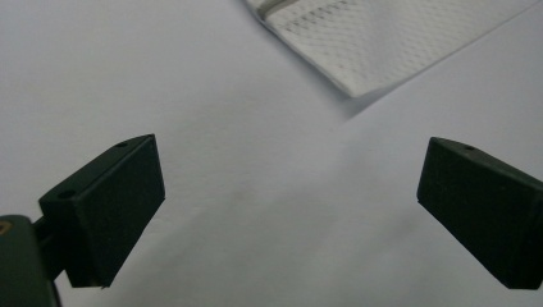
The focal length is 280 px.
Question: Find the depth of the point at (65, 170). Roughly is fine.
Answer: ~14 cm

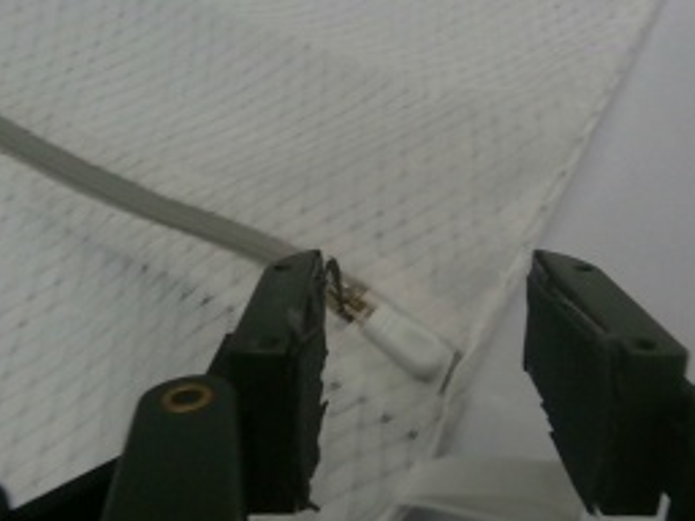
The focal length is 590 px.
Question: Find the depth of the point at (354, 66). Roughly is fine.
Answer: ~20 cm

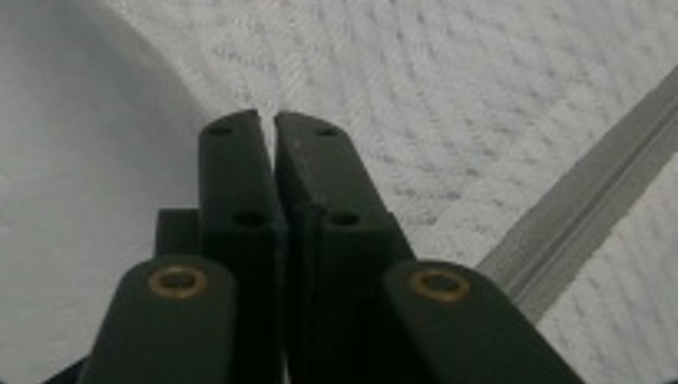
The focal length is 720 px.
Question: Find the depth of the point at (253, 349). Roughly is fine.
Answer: ~8 cm

